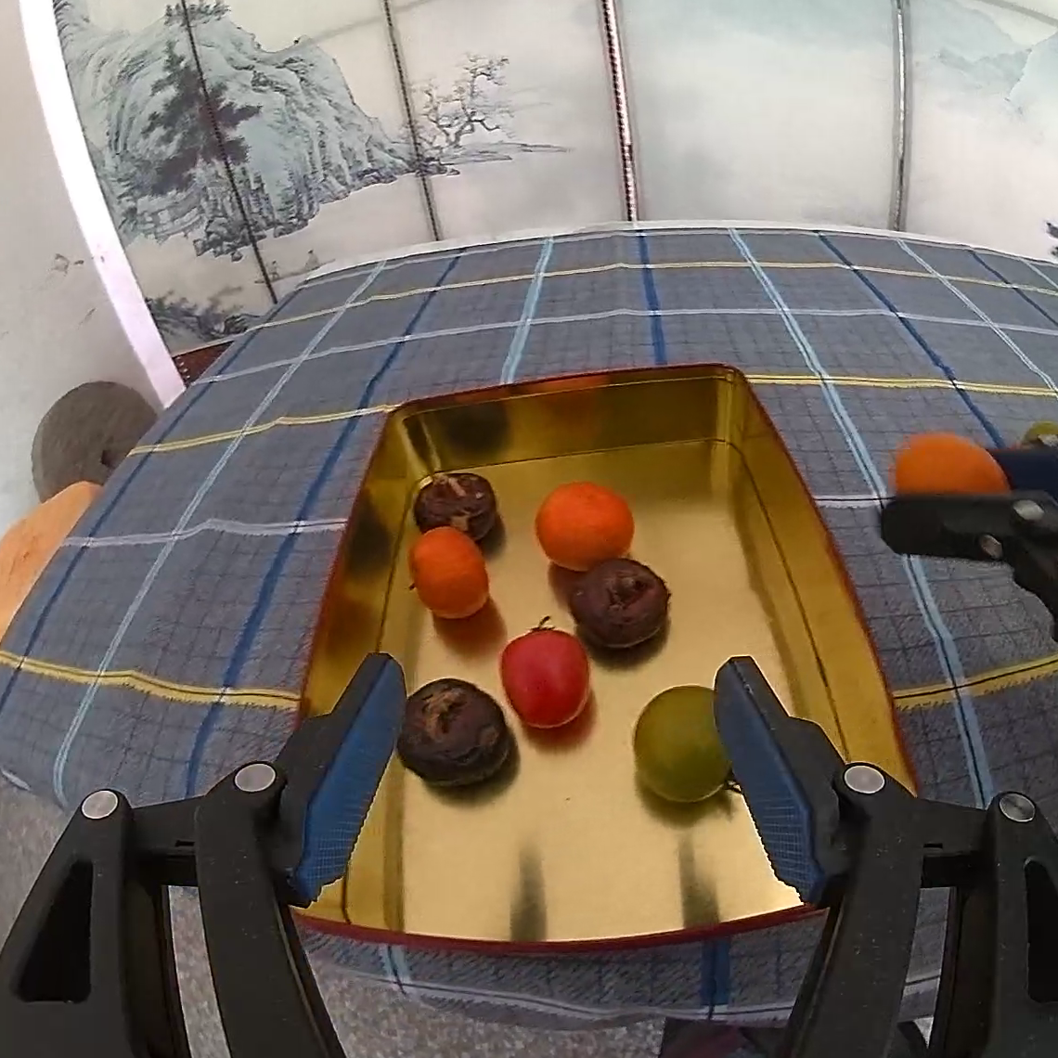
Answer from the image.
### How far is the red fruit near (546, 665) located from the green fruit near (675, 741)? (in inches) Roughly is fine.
approx. 2 inches

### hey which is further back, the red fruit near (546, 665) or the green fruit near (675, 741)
the red fruit

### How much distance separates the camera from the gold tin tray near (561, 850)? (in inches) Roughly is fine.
approx. 6 inches

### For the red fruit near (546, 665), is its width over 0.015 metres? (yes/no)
yes

